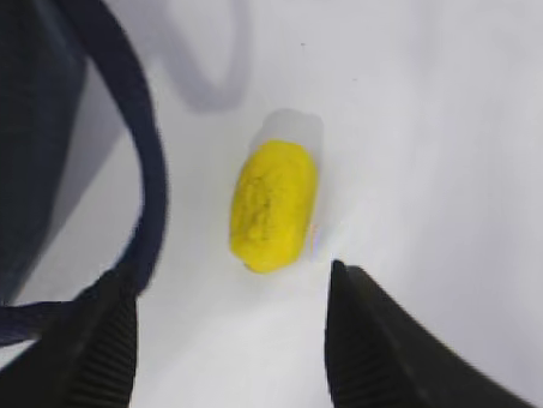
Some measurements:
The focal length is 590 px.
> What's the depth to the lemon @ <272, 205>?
30.0 centimetres
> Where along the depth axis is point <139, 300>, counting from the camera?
32.6 centimetres
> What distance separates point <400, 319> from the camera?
9.7 centimetres
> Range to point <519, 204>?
34.5 centimetres
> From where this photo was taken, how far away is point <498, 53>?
35.3 centimetres
